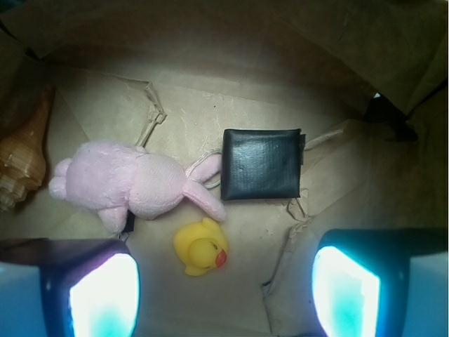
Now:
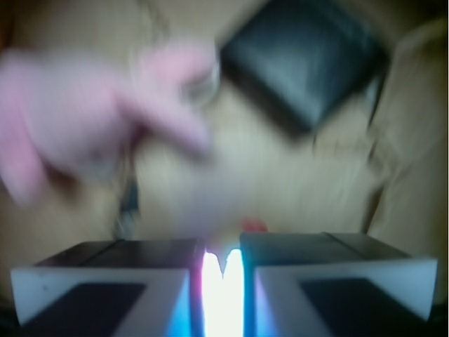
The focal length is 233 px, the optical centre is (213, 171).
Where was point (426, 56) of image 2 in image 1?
[333, 144]
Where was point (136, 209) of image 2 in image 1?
[131, 230]
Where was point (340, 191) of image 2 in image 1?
[267, 228]
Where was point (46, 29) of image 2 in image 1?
[82, 101]
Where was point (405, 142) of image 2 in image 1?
[313, 200]
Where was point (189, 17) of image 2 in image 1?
[179, 109]
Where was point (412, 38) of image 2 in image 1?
[323, 132]
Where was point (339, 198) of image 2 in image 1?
[267, 233]
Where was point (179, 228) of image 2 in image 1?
[159, 245]
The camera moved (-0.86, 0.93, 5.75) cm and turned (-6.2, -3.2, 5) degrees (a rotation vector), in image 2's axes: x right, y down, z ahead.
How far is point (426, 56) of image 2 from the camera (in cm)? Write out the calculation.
Same point in image 1: (333, 144)
Lens distortion: too large to triangulate
Depth ~ 9.4 cm
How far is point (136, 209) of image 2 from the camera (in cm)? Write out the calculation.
Same point in image 1: (131, 230)
Lens distortion: small
Without the rotation = (131, 230) rotated by (6.2, 3.2, -5) degrees = (151, 209)
Parallax in x = 151 - 136 = 15 px
Pixels from centre = 151 - 213 = -62 px
Depth = (focal length * move right - pixels from centre * move ahead) / parallax = (233 * (-0.86) - (-62) * 5.75) / 15 = (-200.38 - (-356.5)) / 15 = 156.12 / 15 = 10.4 cm
